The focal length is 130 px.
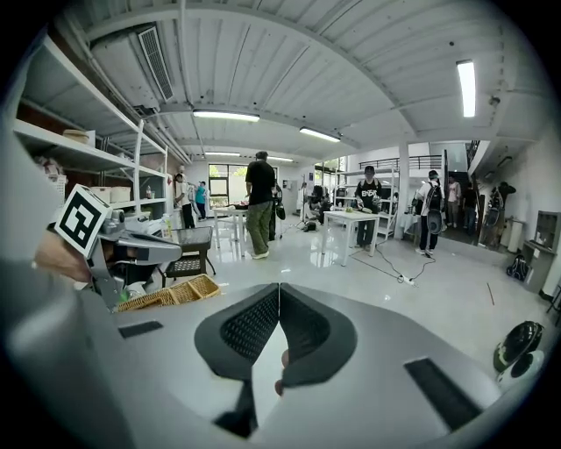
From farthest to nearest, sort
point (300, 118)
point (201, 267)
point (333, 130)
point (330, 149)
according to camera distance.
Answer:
1. point (330, 149)
2. point (333, 130)
3. point (300, 118)
4. point (201, 267)

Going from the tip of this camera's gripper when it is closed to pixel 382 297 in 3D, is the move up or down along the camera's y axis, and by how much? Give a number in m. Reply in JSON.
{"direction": "down", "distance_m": 0.776}

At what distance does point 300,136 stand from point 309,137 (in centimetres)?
29.4

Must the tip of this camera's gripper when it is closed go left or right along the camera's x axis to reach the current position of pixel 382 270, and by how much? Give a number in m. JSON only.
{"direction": "right", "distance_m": 1.540}

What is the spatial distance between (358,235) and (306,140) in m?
3.237

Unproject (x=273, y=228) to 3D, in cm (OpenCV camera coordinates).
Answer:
(-17.7, 11.6, 294.9)

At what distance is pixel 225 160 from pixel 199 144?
1.558 meters

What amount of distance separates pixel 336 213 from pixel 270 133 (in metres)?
3.021

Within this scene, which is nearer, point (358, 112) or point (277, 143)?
point (358, 112)

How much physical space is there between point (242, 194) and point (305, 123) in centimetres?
374.7

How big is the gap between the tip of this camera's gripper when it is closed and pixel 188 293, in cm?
44.9

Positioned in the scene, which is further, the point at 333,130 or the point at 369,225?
the point at 333,130

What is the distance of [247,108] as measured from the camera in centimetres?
219.7

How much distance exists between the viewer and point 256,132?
10.832 ft

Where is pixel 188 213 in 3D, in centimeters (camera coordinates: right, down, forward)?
(-245.4, -26.1, 309.5)

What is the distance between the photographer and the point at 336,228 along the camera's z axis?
4.088 m

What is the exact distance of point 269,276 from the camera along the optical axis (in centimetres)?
167.0

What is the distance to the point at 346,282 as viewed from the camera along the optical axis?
148.0cm

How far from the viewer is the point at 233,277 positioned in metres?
1.610

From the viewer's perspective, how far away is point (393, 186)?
259.8cm

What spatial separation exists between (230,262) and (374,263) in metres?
2.355

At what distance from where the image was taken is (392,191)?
8.688ft

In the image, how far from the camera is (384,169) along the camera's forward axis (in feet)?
9.318

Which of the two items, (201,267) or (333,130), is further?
(333,130)

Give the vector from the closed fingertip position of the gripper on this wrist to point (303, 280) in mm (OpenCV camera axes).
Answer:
(298, 674, 1486)

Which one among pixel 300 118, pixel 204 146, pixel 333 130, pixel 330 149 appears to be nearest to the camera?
pixel 300 118

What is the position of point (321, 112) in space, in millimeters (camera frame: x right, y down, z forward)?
(873, -2398, 2294)
